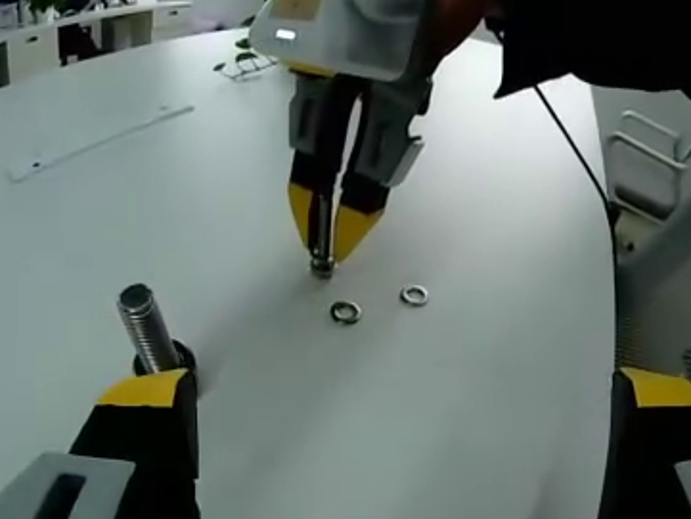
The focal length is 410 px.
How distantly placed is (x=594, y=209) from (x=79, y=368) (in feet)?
1.672

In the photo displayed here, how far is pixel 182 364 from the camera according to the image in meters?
0.198

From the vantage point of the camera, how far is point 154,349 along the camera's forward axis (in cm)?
17.6

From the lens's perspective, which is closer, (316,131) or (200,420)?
(200,420)

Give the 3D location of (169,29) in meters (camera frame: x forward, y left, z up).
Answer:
(2.659, 1.484, 1.766)

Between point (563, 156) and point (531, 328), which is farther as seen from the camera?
point (563, 156)

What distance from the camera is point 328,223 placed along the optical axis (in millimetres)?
270

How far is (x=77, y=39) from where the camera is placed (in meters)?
2.537

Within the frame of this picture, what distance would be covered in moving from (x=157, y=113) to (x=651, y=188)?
1.383 m

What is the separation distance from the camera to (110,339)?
0.724ft

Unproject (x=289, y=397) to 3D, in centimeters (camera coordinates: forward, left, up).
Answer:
(21.0, 3.1, -7.5)

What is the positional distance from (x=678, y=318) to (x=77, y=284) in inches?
17.13

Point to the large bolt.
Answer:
[144, 326]

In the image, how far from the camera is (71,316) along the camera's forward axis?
0.228m

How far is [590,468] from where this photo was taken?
174mm

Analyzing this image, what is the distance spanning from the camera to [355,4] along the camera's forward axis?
0.452 feet

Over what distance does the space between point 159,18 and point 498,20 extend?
3.309m

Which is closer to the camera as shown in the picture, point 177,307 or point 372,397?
point 372,397
